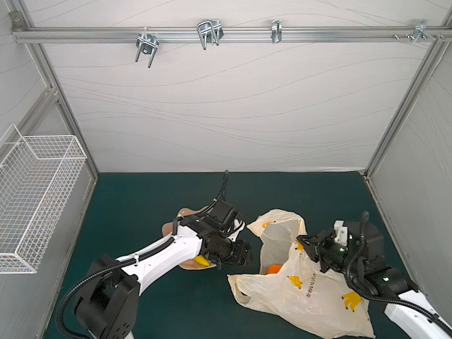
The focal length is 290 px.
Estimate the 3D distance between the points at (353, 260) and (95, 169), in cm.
106.4
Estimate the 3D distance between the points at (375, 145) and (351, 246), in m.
0.742
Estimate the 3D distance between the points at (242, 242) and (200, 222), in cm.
17.1
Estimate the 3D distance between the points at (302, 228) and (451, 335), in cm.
38.7
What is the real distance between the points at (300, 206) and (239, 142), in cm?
35.7
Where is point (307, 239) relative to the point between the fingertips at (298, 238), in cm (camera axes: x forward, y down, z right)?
-2.1, -0.2, 1.8
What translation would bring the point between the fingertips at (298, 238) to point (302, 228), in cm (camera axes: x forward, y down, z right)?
0.3, -2.7, 1.2
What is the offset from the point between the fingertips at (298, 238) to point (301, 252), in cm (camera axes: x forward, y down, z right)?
-3.8, 3.0, -0.2
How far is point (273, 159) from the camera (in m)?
1.211
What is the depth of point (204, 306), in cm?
89.3
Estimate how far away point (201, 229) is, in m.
0.625
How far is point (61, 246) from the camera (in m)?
1.066
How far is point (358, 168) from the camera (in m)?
1.287
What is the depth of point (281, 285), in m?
0.718
